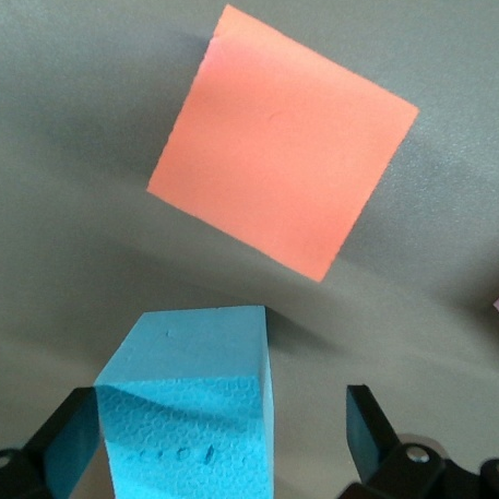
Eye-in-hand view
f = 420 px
[INFO] the light blue block seen at (x=186, y=405) from gripper fingertips: 2.9 cm
[INFO] the orange block seen at (x=283, y=143) left/right of gripper: Right
[INFO] gripper line to the orange block seen at (x=283, y=143), vertical (wrist cam): 9.1 cm up
